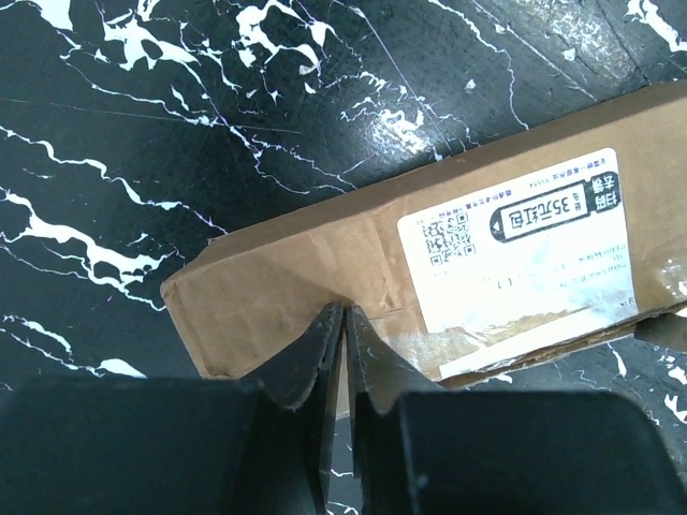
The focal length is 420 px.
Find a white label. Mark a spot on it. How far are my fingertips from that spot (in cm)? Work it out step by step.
Where the fingertips would meet: pixel (339, 315), depth ≈ 14.9 cm
White label: pixel (532, 246), depth ≈ 14.0 cm
Ahead = object depth - fingertip depth = 14.0 - 14.9 = -0.9 cm
Right of the fingertips ≈ 6.5 cm
Down from the fingertips ≈ -2.4 cm
Straight-line distance = √(ahead² + right² + down²) = √((-0.9)² + 6.5² + (-2.4)²) = 7.0 cm
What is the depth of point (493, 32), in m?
0.191
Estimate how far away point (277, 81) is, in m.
0.191
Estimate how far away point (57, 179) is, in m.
0.195
